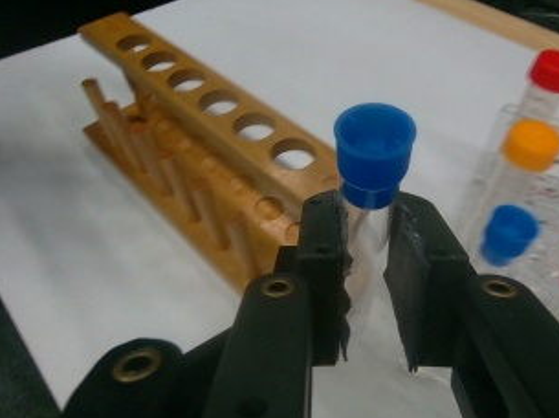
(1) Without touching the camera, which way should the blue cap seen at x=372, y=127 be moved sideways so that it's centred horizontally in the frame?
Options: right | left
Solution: left
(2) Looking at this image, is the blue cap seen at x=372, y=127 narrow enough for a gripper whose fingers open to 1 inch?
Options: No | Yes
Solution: Yes
